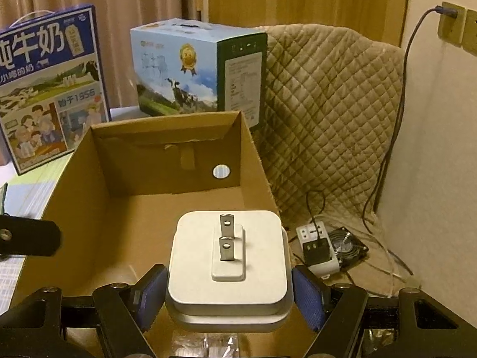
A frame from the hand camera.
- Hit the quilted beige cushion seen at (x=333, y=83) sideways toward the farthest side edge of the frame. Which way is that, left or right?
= left
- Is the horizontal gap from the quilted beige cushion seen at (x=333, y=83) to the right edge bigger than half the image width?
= no
